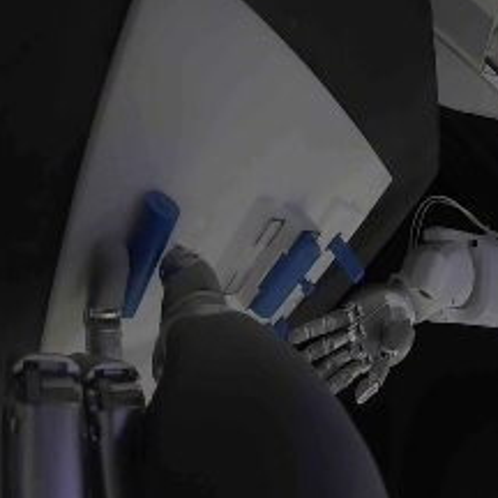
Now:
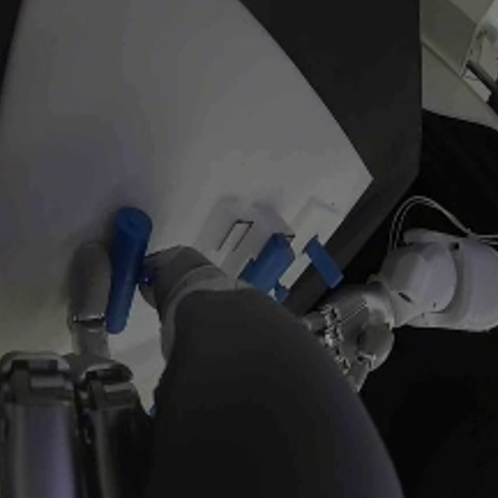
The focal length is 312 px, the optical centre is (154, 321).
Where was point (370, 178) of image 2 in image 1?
[390, 178]
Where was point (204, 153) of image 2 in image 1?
[243, 158]
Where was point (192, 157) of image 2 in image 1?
[233, 162]
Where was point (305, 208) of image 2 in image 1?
[329, 207]
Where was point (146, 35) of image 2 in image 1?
[203, 62]
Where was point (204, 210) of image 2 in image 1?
[241, 208]
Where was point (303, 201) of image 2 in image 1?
[327, 200]
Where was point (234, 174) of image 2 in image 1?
[267, 175]
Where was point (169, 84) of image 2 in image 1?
[218, 100]
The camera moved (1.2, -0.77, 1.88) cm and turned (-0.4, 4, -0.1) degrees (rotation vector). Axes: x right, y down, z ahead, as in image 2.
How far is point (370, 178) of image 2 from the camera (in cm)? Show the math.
Match in image 1: (390, 178)
Lens distortion: too large to triangulate
Estimated depth ≈ 30.6 cm
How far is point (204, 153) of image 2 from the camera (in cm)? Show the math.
Match in image 1: (243, 158)
Lens distortion: too large to triangulate
Estimated depth ≈ 11.9 cm
